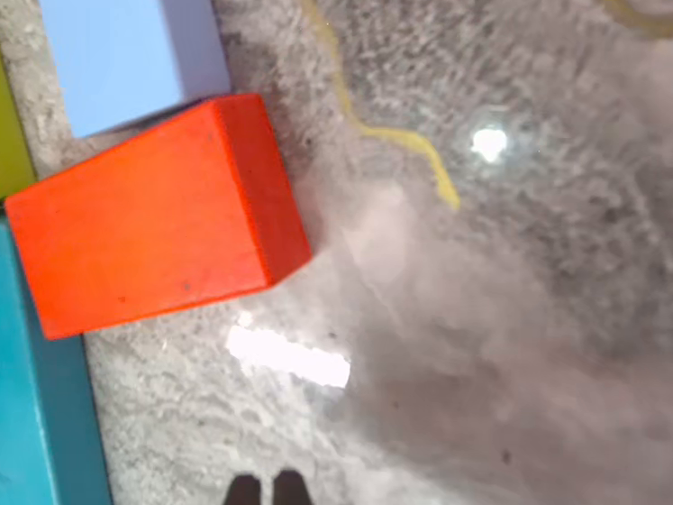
In this picture, how far from the camera is the red block?
A. 7 cm
B. 10 cm
C. 15 cm
B.

how wide the red block is in cm? Round it.
3 cm

